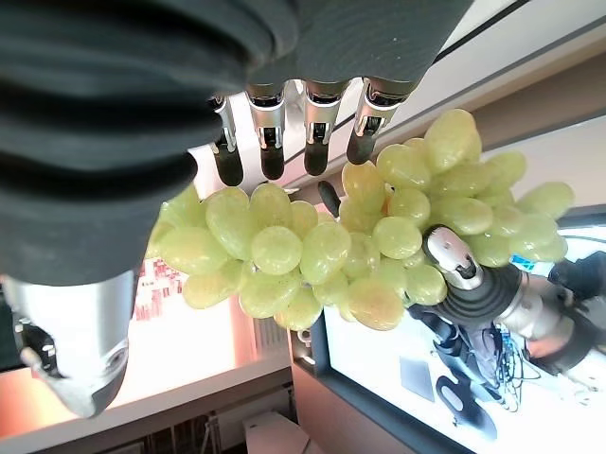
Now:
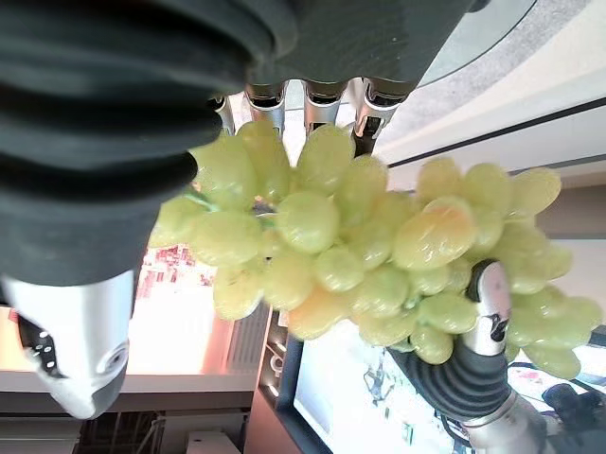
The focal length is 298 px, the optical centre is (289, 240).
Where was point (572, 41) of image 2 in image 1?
out of view
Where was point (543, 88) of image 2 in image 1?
out of view
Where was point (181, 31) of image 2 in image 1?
on the gripper
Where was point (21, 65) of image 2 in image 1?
on the gripper
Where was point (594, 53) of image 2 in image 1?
out of view
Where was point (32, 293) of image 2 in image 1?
on the gripper
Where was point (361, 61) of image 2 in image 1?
on the gripper
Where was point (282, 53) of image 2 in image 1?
on the gripper
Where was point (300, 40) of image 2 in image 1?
on the gripper
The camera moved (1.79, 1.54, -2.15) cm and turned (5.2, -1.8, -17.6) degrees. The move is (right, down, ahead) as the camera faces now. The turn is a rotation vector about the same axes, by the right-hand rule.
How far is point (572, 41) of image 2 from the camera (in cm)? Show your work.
In image 1: out of view, so can't triangulate
Depth ≈ 84.1 cm
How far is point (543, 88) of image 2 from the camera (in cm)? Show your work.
In image 1: out of view, so can't triangulate
Depth ≈ 105.5 cm
